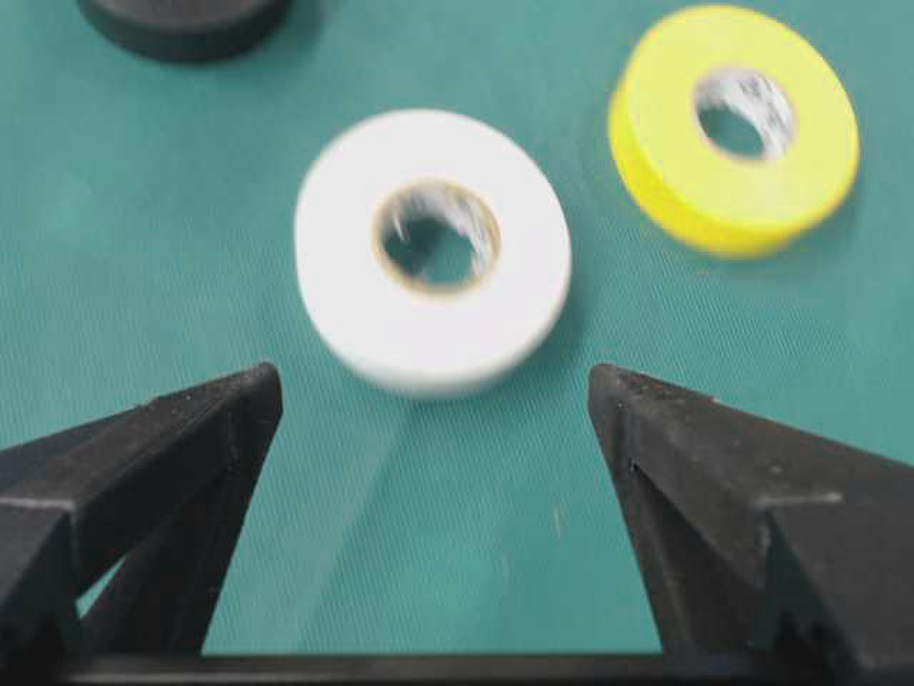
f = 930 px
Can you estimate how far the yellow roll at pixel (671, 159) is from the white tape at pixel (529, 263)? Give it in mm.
Around 59 mm
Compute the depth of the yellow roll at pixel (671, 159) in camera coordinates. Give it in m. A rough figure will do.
Around 0.28 m
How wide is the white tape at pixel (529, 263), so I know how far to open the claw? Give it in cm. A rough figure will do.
Around 8 cm
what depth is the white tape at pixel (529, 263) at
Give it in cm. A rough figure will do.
Around 26 cm
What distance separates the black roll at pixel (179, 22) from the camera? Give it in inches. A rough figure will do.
Around 11 in
